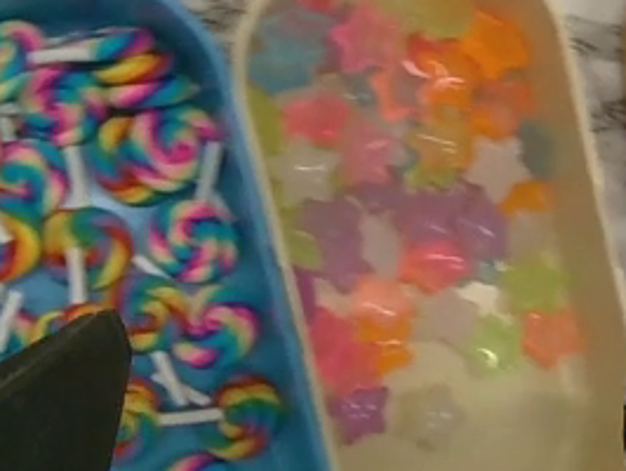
Checking the point at 41,85 against the point at 36,434, the farther from the camera turns out to be the point at 41,85.
Measured in 3D, the distance from the point at 36,434 to the point at 330,458 is 5 in.
distance from the point at 236,133 to the point at 582,262 is roughly 5 in
Of the point at 330,458 and the point at 582,262, the one nearer the lens is the point at 330,458.
From the camera's viewpoint, the closer of the point at 408,439 and the point at 236,133 is the point at 236,133.
